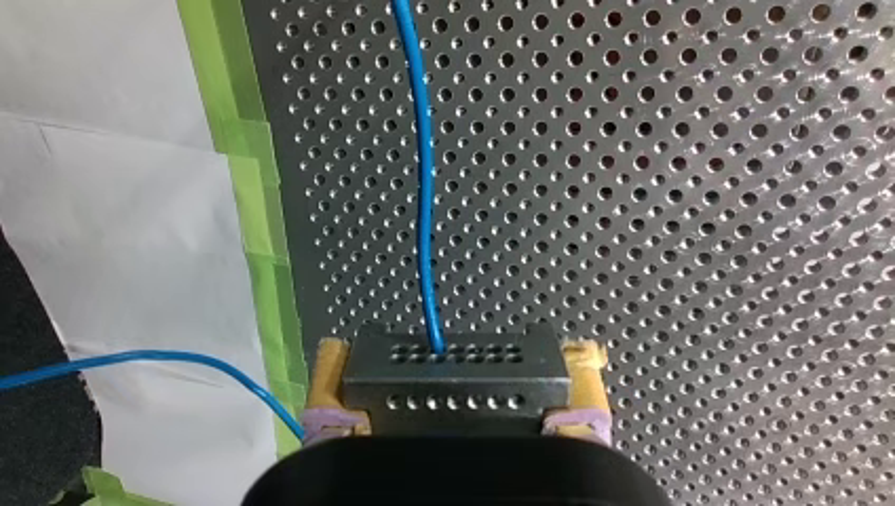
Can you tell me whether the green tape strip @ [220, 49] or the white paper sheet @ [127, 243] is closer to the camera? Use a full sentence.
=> For the green tape strip @ [220, 49] versus the white paper sheet @ [127, 243], closer to the camera is the green tape strip.
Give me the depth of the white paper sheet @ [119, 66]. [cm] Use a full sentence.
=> The white paper sheet @ [119, 66] has a depth from the camera of 46.9 cm.
